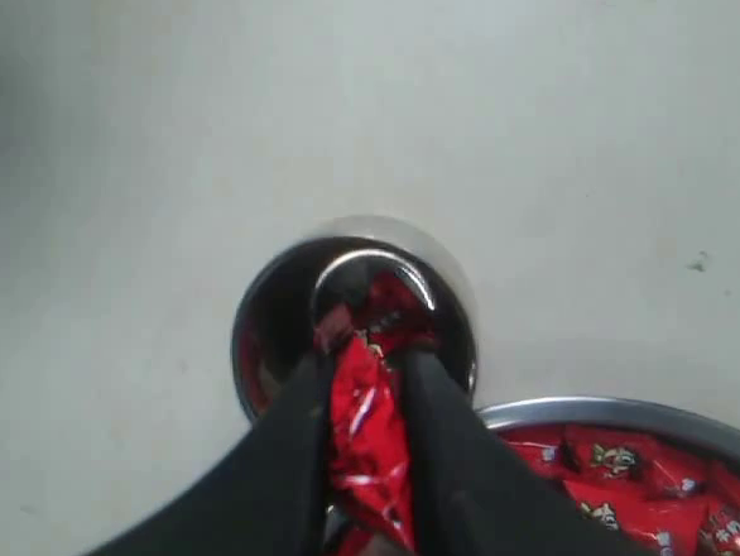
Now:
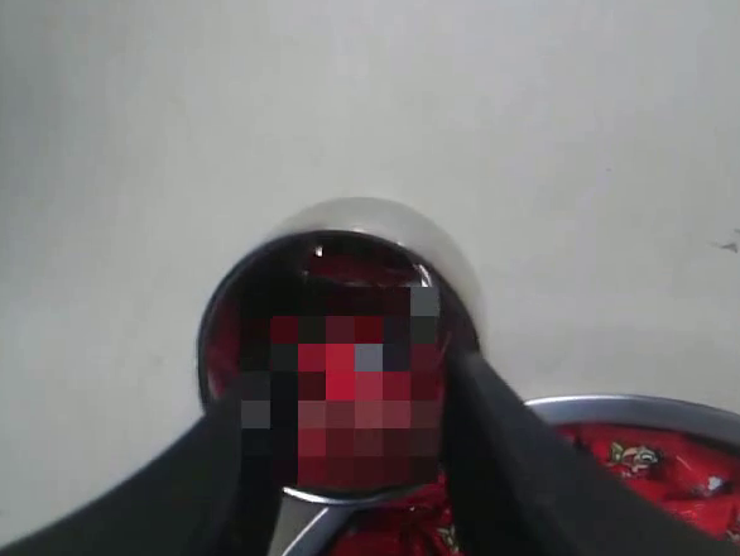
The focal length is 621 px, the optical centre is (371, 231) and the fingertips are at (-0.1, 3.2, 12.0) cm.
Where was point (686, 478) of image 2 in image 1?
[662, 479]
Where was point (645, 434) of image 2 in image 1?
[624, 435]
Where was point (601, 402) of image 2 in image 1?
[582, 403]
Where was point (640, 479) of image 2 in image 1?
[621, 480]
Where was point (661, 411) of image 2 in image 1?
[636, 412]
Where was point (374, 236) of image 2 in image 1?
[382, 242]
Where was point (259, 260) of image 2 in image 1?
[283, 265]
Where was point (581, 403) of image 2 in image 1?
[563, 404]
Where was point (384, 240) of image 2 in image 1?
[390, 246]
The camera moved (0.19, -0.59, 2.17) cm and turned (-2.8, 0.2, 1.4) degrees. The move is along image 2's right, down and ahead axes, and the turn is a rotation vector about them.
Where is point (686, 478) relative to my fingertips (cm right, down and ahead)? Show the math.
In image 1: (662, 479)
Lens distortion: small
Without the rotation = (662, 479) rotated by (2.8, -0.2, -1.4) degrees = (660, 437)
Disparity in y = 437 - 478 = -41 px
Pixels from centre = 437 - 231 = 206 px
Depth = (focal length × move down - pixels from centre × move ahead) / disparity = (621 × (-0.59) - 206 × 2.17) / (-41) = (-366.39 - 447.02) / (-41) = -813.41 / (-41) = 19.8 cm
Right of the camera ≈ 9.9 cm
Down from the camera ≈ 7.8 cm
From the fingertips = (right, down, depth) - fingertips = (9.9, 7.8, 19.8) - (-0.1, 3.2, 12.0) = (10.0, 4.6, 7.8) cm
Between the fingers? no
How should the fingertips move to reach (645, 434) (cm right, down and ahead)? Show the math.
In image 1: (624, 435)
Lens distortion: small
Without the rotation = (624, 435) rotated by (2.8, -0.2, -1.4) degrees = (622, 396)
Disparity in y = 396 - 434 = -38 px
Pixels from centre = 396 - 231 = 165 px
Depth = (focal length × move down - pixels from centre × move ahead) / disparity = (621 × (-0.59) - 165 × 2.17) / (-38) = (-366.39 - 358.05) / (-38) = -724.44 / (-38) = 19.1 cm
Right of the camera = (x - centre x) × depth / focal length = (645 - 371) × 19.1 / 621 = 8.4 cm
Down from the camera = (y - centre y) × depth / focal length = (434 - 231) × 19.1 / 621 = 6.2 cm
From the fingertips = (right, down, depth) - fingertips = (8.4, 6.2, 19.1) - (-0.1, 3.2, 12.0) = (8.5, 3.0, 7.1) cm
Between the fingers? no
